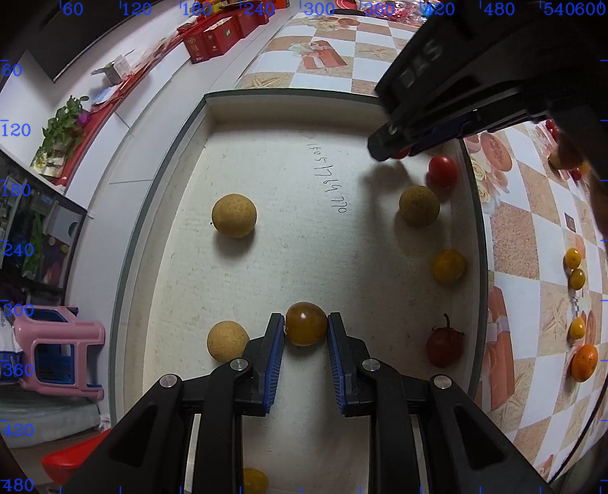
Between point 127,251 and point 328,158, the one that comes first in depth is point 127,251.
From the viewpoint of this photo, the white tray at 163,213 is 0.142m away.
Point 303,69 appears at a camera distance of 0.204m.
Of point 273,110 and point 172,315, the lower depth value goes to point 172,315.
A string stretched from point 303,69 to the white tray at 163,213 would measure 0.218m.
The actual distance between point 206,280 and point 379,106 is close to 0.174m.
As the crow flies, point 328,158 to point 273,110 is 0.064m.
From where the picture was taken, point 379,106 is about 0.143m away.
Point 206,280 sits 0.139m from the camera.
